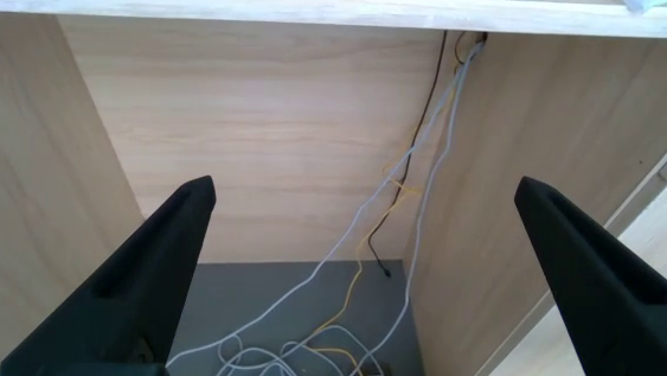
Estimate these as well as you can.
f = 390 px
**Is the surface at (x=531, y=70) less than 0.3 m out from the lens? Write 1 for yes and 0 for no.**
0

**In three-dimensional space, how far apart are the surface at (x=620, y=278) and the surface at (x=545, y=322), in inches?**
About 20.8 in

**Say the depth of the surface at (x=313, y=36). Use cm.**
About 71.5 cm

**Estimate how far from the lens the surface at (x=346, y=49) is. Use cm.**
About 73.2 cm

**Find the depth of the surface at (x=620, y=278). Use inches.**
About 3.6 in

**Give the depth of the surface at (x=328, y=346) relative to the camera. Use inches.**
About 39.7 in

